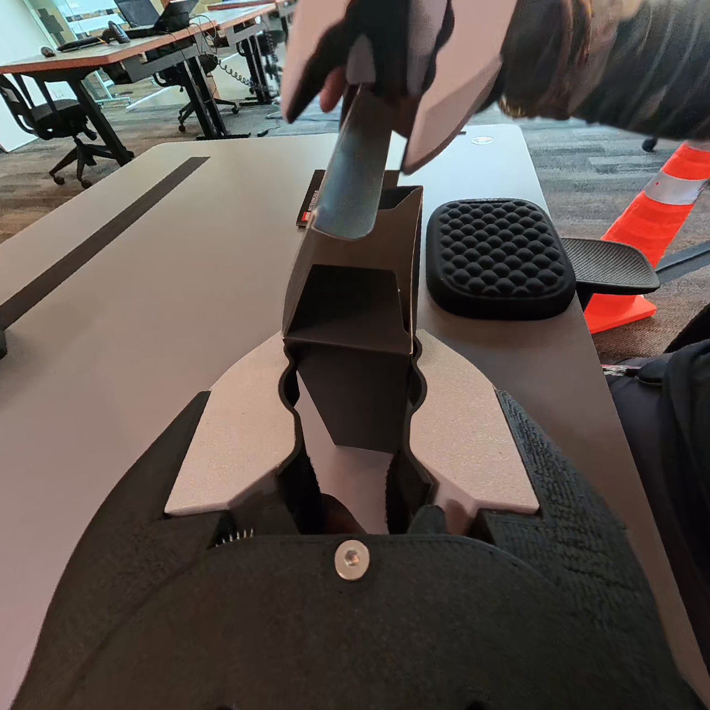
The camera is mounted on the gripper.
the grey table at pixel x=154, y=307 depth (from camera)	12.4 in
the orange cone at pixel x=653, y=230 depth (from camera)	34.9 in
the spot at x=380, y=289 depth (from camera)	4.3 in
the chair armrest at pixel x=611, y=265 depth (from camera)	15.3 in
the black cardboard box at pixel x=357, y=399 depth (from camera)	5.2 in
